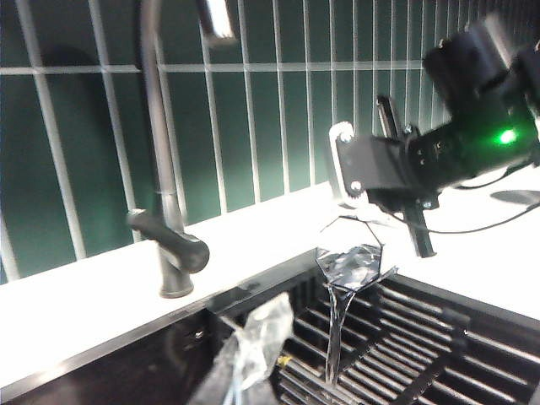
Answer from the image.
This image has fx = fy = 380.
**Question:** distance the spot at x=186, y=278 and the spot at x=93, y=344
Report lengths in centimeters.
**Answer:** About 13.4 centimeters.

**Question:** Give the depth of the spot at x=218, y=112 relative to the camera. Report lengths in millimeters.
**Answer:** 613 millimeters or so.

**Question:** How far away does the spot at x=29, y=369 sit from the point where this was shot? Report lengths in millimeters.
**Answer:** 382 millimeters from the camera.

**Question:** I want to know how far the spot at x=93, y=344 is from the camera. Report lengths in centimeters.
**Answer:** 41.8 centimeters or so.

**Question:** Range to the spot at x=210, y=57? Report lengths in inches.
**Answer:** That's 23.1 inches.

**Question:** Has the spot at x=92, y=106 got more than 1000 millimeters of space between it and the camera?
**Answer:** No.

